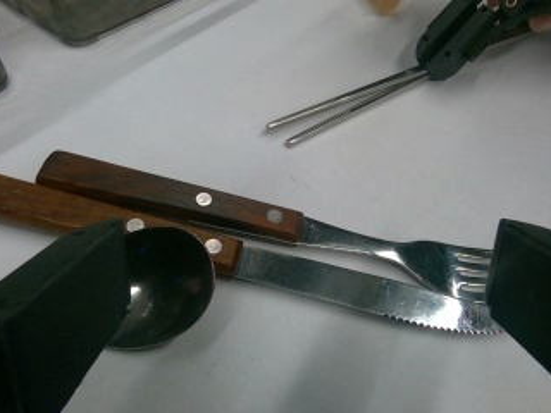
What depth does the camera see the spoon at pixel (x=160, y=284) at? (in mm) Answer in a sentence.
The camera sees the spoon at pixel (x=160, y=284) at a depth of 114 mm.
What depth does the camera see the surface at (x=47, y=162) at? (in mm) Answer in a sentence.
In camera coordinates, the surface at (x=47, y=162) has a depth of 134 mm.
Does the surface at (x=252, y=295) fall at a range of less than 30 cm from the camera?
yes
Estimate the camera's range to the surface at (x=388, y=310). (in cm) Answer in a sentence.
The distance from the camera to the surface at (x=388, y=310) is 13.0 cm.
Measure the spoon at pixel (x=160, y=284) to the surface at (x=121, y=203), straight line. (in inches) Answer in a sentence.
Measured point to point, the spoon at pixel (x=160, y=284) and the surface at (x=121, y=203) are 1.5 in apart.
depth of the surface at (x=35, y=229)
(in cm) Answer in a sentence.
The surface at (x=35, y=229) appears at a camera distance of 13.0 cm.
